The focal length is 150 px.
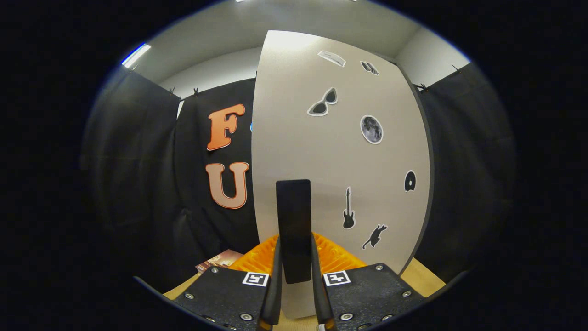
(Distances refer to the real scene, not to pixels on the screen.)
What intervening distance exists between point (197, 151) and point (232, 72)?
772 mm

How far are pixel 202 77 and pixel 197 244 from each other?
1571 millimetres

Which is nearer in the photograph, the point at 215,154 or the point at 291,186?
the point at 291,186

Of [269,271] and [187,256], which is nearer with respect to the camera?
[269,271]

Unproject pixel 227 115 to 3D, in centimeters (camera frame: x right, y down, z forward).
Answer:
(-44.2, -39.9, 80.4)

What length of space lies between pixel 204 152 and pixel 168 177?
0.331 meters

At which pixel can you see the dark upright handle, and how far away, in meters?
[294, 230], 0.137 meters

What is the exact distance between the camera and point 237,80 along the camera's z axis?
850mm

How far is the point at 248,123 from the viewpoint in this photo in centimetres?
78.6

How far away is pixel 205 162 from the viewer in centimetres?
80.4

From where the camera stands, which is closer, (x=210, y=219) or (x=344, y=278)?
(x=344, y=278)

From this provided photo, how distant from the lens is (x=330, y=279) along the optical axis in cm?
6.3

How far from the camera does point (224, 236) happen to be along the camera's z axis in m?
0.781

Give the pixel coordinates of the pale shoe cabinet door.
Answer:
[339, 166]

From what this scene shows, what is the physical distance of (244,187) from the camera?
774 millimetres

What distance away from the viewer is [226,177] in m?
0.788

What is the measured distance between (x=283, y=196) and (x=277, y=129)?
87 mm

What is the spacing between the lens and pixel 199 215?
785 millimetres

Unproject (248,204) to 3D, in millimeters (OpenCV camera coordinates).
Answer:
(-269, 207, 772)
